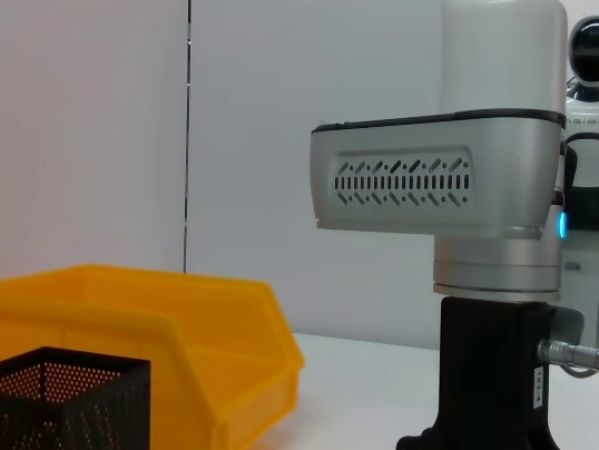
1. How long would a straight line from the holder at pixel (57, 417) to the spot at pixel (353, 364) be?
19.0 inches
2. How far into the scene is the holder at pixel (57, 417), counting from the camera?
11.7 inches
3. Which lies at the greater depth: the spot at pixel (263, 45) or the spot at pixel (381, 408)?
the spot at pixel (263, 45)
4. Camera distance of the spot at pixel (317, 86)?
33.5 inches
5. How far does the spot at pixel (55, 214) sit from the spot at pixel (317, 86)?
14.0 inches
